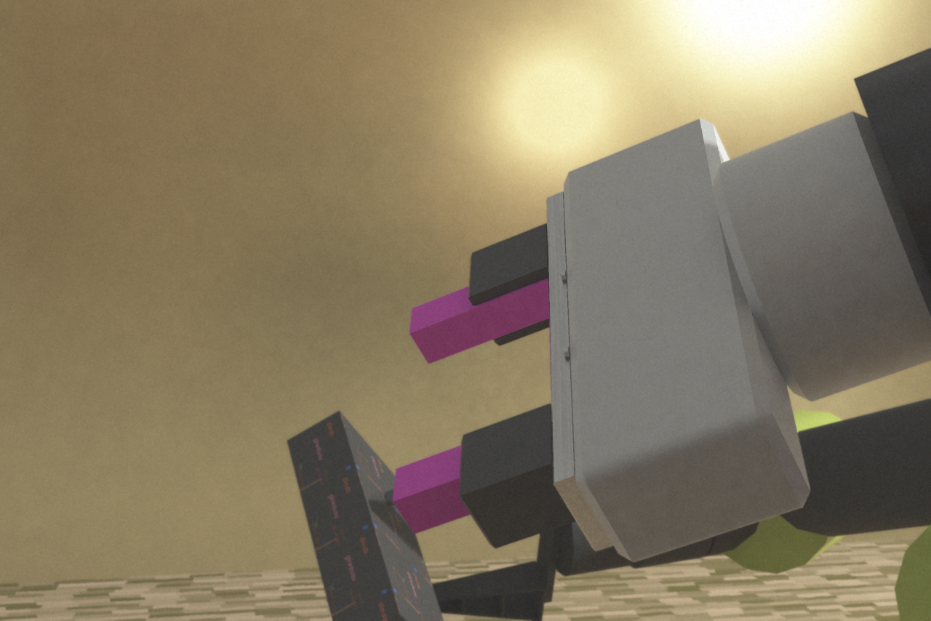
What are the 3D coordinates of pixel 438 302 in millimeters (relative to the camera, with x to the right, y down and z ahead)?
(-8, -2, 451)

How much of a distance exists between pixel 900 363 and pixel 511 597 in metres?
0.735

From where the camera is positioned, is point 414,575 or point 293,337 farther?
point 293,337

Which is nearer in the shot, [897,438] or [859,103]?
[897,438]

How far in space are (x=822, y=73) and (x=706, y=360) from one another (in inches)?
140.01

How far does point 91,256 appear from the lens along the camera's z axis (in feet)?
12.159

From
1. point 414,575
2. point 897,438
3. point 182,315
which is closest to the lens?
point 897,438

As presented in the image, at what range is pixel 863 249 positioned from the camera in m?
0.358

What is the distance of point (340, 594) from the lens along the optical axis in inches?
37.03

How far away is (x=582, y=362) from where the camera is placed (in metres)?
0.379

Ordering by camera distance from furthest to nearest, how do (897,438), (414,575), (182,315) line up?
(182,315) > (414,575) > (897,438)

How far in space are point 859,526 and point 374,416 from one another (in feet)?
9.412

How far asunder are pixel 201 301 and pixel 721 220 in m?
3.429

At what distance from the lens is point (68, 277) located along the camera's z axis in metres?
3.708

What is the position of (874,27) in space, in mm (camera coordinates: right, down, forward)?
(983, -681, 3769)

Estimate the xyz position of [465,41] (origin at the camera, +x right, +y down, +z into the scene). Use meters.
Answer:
(-0.001, -0.636, 3.709)

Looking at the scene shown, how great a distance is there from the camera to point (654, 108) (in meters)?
3.755

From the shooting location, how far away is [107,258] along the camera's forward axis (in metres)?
3.709

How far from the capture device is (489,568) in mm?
1422

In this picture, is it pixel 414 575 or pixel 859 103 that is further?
pixel 859 103

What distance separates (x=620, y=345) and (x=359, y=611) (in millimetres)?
582

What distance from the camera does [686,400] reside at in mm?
350

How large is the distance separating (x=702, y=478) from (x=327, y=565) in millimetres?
642
